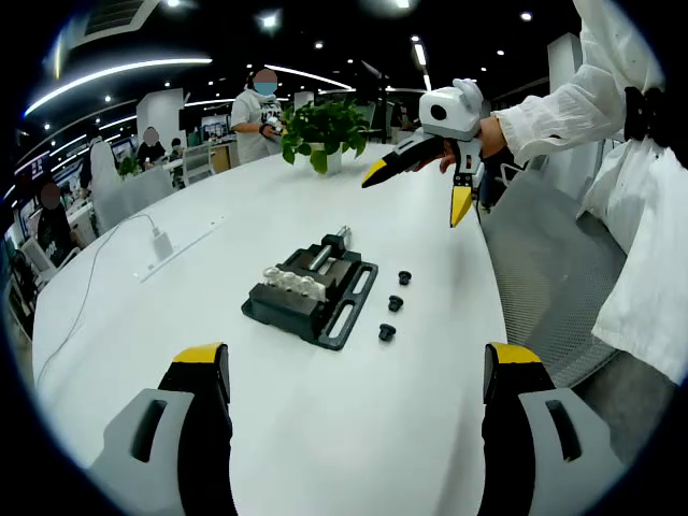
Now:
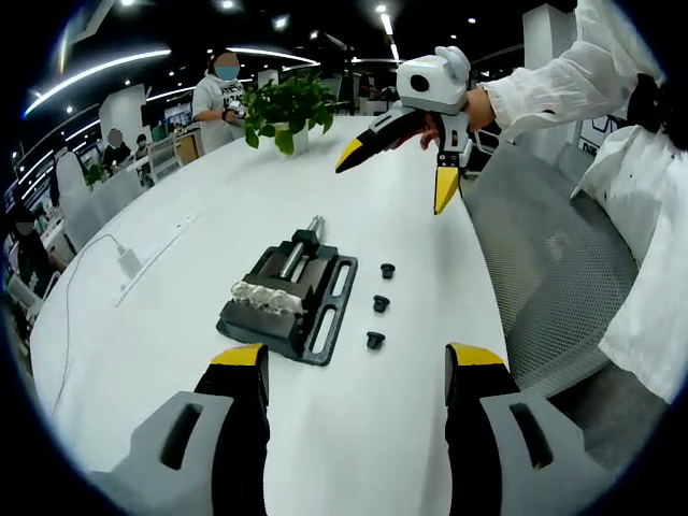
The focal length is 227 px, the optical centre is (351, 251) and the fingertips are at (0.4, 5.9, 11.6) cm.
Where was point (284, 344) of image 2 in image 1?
[303, 325]
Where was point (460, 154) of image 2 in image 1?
[473, 175]
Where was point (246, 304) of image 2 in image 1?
[274, 288]
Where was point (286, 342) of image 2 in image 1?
[306, 322]
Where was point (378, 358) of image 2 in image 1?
[389, 348]
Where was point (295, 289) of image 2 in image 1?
[320, 279]
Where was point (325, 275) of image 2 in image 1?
[348, 274]
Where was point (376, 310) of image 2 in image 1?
[391, 309]
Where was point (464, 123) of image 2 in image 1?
[477, 148]
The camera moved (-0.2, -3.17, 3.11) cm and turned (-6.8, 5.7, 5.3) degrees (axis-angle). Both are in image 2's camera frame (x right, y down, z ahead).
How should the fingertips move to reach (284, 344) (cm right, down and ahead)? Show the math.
In image 1: (303, 325)
Lens distortion: too large to triangulate
Depth ≈ 17.8 cm
Right of the camera ≈ -5.8 cm
Down from the camera ≈ 8.0 cm
Offset = (right, down, depth) − fingertips = (-5.8, 8.0, 17.8) − (0.4, 5.9, 11.6) = (-6.2, 2.1, 6.2) cm
Would closing now pinch that exact spot? no
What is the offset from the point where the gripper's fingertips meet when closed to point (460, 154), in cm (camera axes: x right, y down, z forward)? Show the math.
In image 1: (473, 175)
Lens distortion: too large to triangulate
Depth ≈ 20.4 cm
Right of the camera ≈ 11.5 cm
Down from the camera ≈ -10.3 cm
Offset = (right, down, depth) − fingertips = (11.5, -10.3, 20.4) − (0.4, 5.9, 11.6) = (11.1, -16.2, 8.8) cm
Would closing now pinch that exact spot? no
